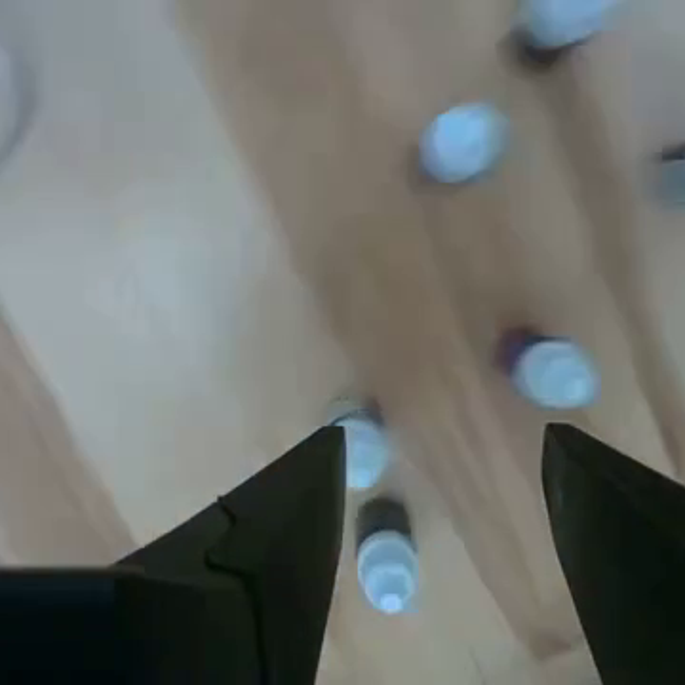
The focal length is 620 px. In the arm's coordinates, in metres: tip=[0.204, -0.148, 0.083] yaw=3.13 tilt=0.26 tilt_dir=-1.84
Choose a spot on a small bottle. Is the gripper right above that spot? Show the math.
Small bottle: at (547, 362)
Where the gripper would land: (406, 380)
Gap right in the picture ≈ 0.036 m
Gap up in the picture ≈ 0.010 m
Picture right, in the arm's axes = (cos(yaw), sin(yaw)) = (cos(3.13), sin(3.13)) = (-1.000, 0.012)
Picture up, in the arm's axes = (-sin(yaw), cos(yaw)) = (-0.012, -1.000)
Move = gap right × picture right + gap up × picture up = 0.036 × (-1.000, 0.012) + 0.010 × (-0.012, -1.000) = (-0.036, -0.010) m
Target = tip + move = (0.204, -0.148) + (-0.036, -0.010) = (0.168, -0.158) m
Distance to move = √((-0.036)² + (-0.010)²) = 0.037 m
Lined up (within 0.02 m)? 0.037 ≥ 0.02, so no
